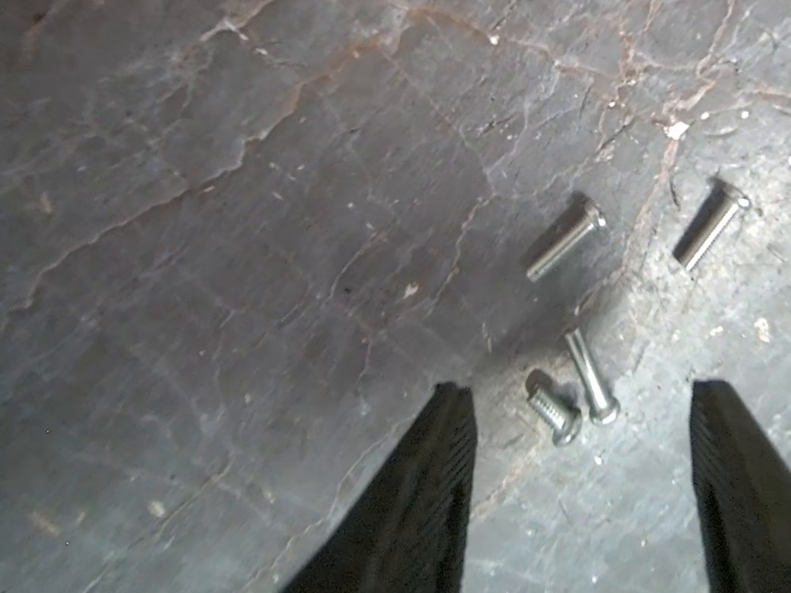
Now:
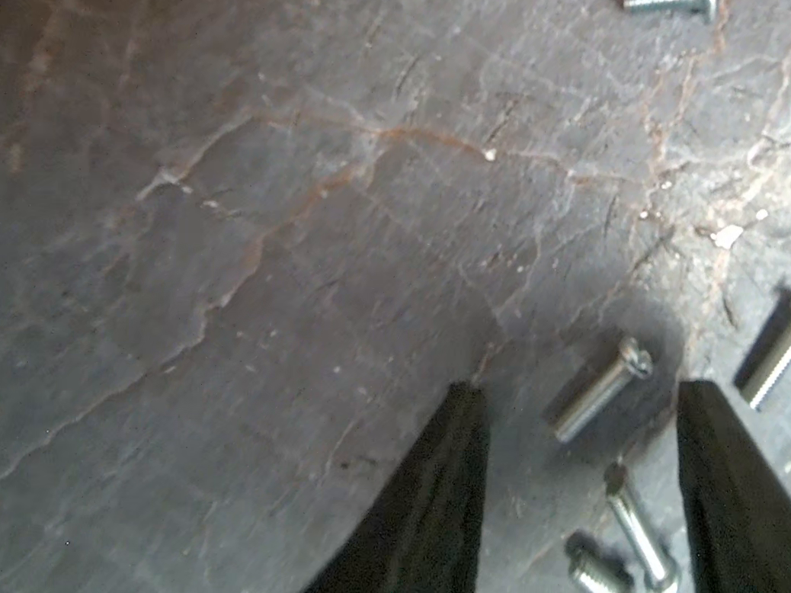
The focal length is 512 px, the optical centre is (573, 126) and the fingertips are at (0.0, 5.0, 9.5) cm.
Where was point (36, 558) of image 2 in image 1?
[68, 345]
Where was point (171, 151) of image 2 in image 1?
[234, 3]
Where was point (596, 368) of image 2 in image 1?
[564, 226]
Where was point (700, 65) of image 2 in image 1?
out of view
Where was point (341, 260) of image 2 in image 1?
[363, 112]
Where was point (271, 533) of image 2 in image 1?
[277, 345]
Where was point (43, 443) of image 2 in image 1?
[89, 242]
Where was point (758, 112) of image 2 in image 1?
[707, 33]
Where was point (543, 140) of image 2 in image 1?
[537, 33]
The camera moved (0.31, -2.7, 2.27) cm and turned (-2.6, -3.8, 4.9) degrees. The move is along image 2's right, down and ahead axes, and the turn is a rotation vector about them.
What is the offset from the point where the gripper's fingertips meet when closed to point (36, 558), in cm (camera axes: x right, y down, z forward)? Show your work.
Match in image 1: (68, 345)
Lens distortion: small
Without the rotation = (68, 345) rotated by (2.6, 3.8, -4.9) degrees = (157, 344)
Disparity in y = 344 - 558 = -214 px
Pixels from centre = 344 - 126 = 218 px
Depth = (focal length * move down - pixels from centre * move ahead) / disparity = (512 * (-2.7) - 218 * 2.27) / (-214) = (-1382.4 - 494.86) / (-214) = -1877.26 / (-214) = 8.8 cm
Right of the camera ≈ -9.3 cm
Down from the camera ≈ 7.0 cm
From the fingertips = (right, down, depth) - fingertips = (-9.3, 7.0, 8.8) - (0.0, 5.0, 9.5) = (-9.3, 2.0, -0.7) cm
Between the fingers? no
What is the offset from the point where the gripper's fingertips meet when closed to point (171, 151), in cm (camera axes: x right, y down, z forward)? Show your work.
Match in image 1: (234, 3)
Lens distortion: small
Without the rotation = (234, 3) rotated by (2.6, 3.8, -4.9) degrees = (268, 11)
Disparity in y = 11 - 151 = -140 px
Pixels from centre = 11 - 126 = -115 px
Depth = (focal length * move down - pixels from centre * move ahead) / disparity = (512 * (-2.7) - (-115) * 2.27) / (-140) = (-1382.4 - (-261.05)) / (-140) = -1121.35 / (-140) = 8.0 cm
Right of the camera = (x - centre x) * depth / focal length = (171 - 573) * 8.0 / 512 = -6.3 cm
Down from the camera = (y - centre y) * depth / focal length = (151 - 126) * 8.0 / 512 = 0.4 cm
From the fingertips = (right, down, depth) - fingertips = (-6.3, 0.4, 8.0) - (0.0, 5.0, 9.5) = (-6.3, -4.6, -1.5) cm
Between the fingers? no
